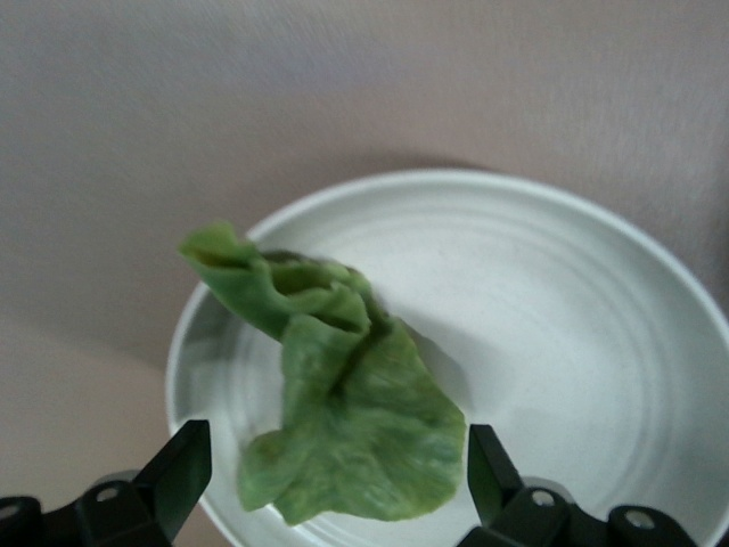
Query: What left-right shift would put the TCP in line with the beige plate located at (570,296)?
Result: 75 millimetres right.
Query: What vertical offset, in the gripper frame, lies between the beige plate located at (570,296) and the gripper's approach axis?
Result: 58 millimetres up.
Query: Calculate the tool-frame translation, excluding approach, that aligns the gripper with the lettuce located at (343,421).
Result: 2 millimetres right, then 14 millimetres up.
